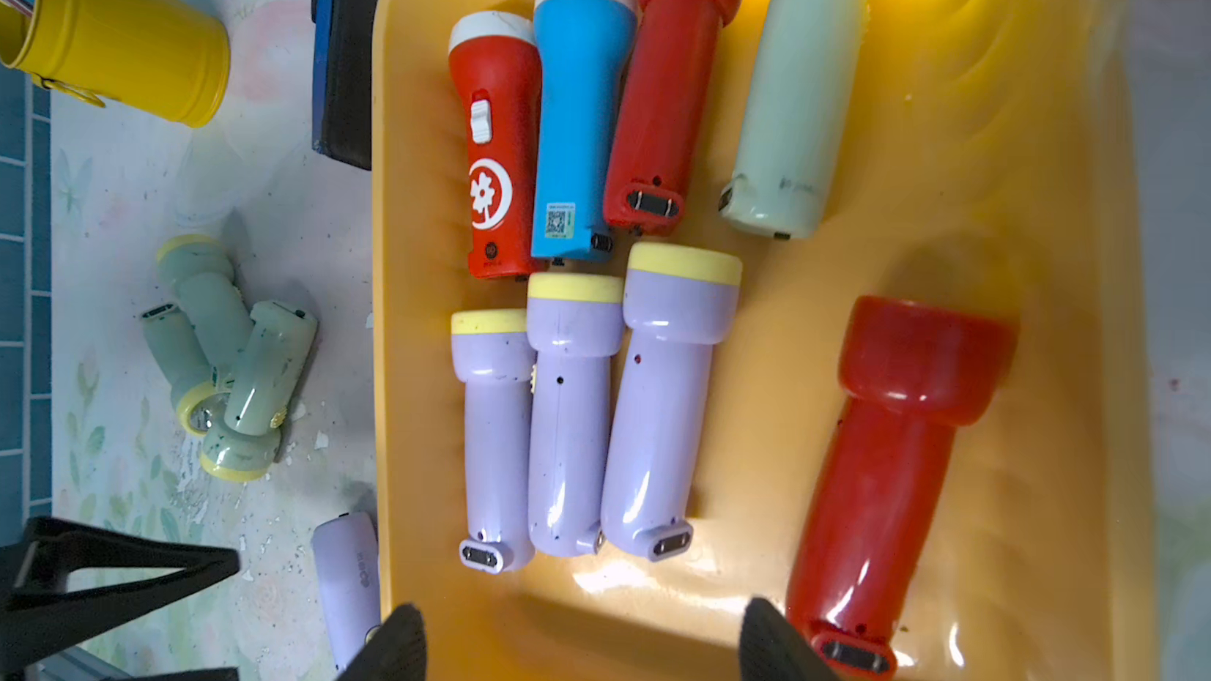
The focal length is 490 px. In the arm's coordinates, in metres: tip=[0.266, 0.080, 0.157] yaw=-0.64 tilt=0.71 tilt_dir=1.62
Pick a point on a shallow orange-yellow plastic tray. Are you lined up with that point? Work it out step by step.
Shallow orange-yellow plastic tray: at (984, 206)
Going straight down, the gripper lands at: (726, 480)
Error right in the picture ≈ 0.094 m
Error up in the picture ≈ 0.101 m
Picture right, in the arm's axes = (cos(yaw), sin(yaw)) = (cos(-0.64), sin(-0.64)) = (0.802, -0.597)
Picture up, in the arm's axes = (-sin(yaw), cos(yaw)) = (0.597, 0.802)
Move = error right × picture right + error up × picture up = 0.094 × (0.802, -0.597) + 0.101 × (0.597, 0.802) = (0.136, 0.025) m
Target = tip + move = (0.266, 0.080) + (0.136, 0.025) = (0.402, 0.105) m
Length of the move = √(0.136² + 0.025²) = 0.138 m
Lined up (within 0.02 m)? 0.138 ≥ 0.02, so no
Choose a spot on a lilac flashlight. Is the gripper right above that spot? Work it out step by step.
Lilac flashlight: at (681, 283)
Going straight down, the gripper lands at: (726, 480)
Error right in the picture ≈ -0.005 m
Error up in the picture ≈ 0.076 m
Picture right, in the arm's axes = (cos(yaw), sin(yaw)) = (cos(-0.64), sin(-0.64)) = (0.802, -0.597)
Picture up, in the arm's axes = (-sin(yaw), cos(yaw)) = (0.597, 0.802)
Move = error right × picture right + error up × picture up = -0.005 × (0.802, -0.597) + 0.076 × (0.597, 0.802) = (0.041, 0.064) m
Target = tip + move = (0.266, 0.080) + (0.041, 0.064) = (0.307, 0.144) m
Length of the move = √(0.041² + 0.064²) = 0.076 m
Lined up (within 0.02 m)? 0.076 ≥ 0.02, so no
